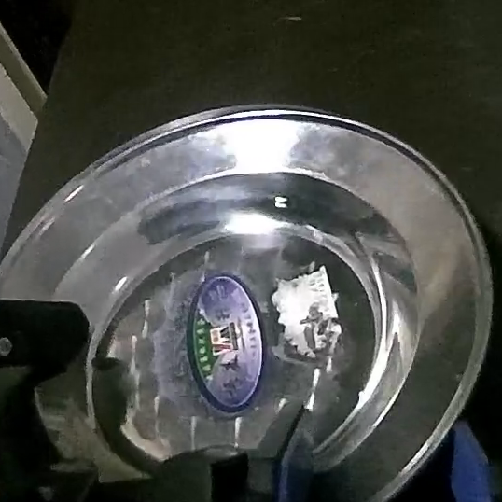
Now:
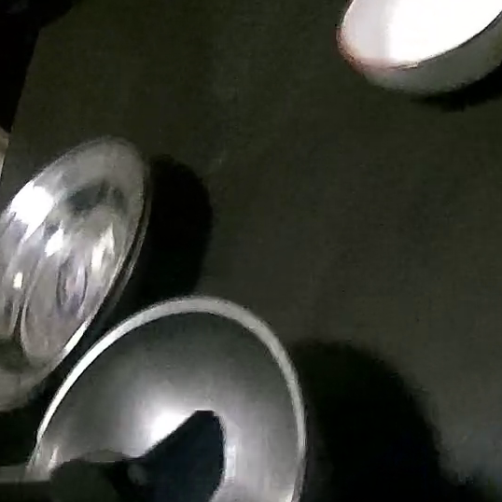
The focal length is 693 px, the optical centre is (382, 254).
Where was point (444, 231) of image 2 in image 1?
out of view
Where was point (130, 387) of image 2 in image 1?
out of view
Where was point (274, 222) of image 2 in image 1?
out of view
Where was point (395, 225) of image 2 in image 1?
out of view
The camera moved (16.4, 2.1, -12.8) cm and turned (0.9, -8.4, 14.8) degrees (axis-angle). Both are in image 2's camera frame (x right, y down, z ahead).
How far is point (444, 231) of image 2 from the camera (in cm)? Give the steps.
Match in image 1: out of view, so can't triangulate
Depth by eye ≈ 26.3 cm
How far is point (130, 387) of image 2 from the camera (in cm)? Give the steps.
Match in image 1: out of view, so can't triangulate
Depth by eye ≈ 22.1 cm
